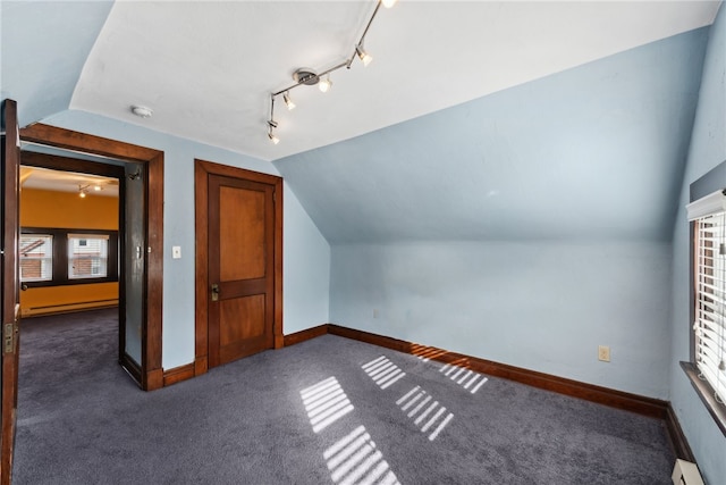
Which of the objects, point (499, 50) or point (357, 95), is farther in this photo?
point (357, 95)

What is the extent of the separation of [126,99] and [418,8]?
2.02 metres

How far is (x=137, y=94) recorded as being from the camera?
2121mm

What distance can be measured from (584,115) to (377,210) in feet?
6.60

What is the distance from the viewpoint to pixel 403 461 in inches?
74.0

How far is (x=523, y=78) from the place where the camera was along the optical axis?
6.10ft

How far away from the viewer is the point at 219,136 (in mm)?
2930

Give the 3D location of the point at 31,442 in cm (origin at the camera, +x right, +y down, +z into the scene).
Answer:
(-209, 126, 204)

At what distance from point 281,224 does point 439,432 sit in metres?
2.66

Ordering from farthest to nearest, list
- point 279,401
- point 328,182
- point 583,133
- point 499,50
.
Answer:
point 328,182 → point 279,401 → point 583,133 → point 499,50

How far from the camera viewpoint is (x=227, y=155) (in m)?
3.30

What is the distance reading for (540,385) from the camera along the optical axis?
2.82 m

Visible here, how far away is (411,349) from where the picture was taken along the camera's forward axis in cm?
369

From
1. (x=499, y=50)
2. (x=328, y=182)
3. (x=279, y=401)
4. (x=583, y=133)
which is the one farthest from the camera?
(x=328, y=182)

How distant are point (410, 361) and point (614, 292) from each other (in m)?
1.95

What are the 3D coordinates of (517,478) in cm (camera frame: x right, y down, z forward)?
(84, 128, 176)

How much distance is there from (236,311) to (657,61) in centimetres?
370

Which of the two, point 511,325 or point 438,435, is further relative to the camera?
point 511,325

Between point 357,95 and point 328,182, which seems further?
point 328,182

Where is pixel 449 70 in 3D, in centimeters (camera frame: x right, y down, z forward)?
(48, -95, 179)

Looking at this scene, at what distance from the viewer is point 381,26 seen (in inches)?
57.1

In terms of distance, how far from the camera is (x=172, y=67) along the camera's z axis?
179 centimetres

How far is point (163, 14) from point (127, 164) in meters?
2.42
